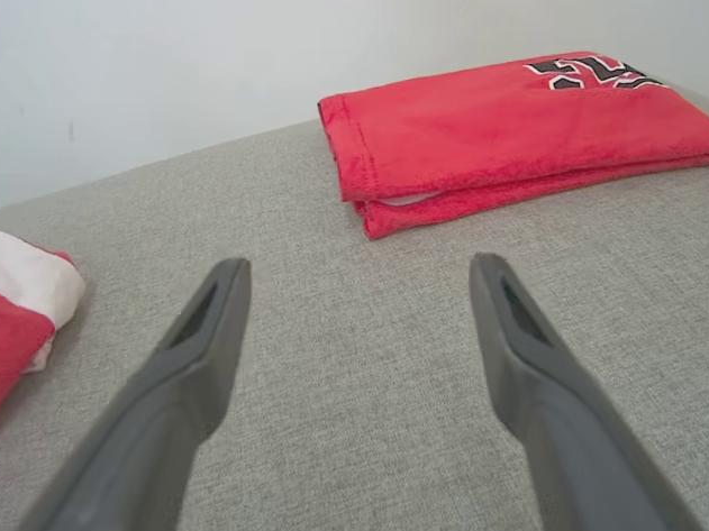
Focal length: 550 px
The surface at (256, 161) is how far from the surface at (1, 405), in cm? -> approximately 21.8 cm
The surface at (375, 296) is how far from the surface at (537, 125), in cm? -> approximately 13.2 cm
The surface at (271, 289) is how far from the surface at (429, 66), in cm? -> approximately 42.5 cm
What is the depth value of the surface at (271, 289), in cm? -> approximately 25.7 cm
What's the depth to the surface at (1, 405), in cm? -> approximately 23.0 cm
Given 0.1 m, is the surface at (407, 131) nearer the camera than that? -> no
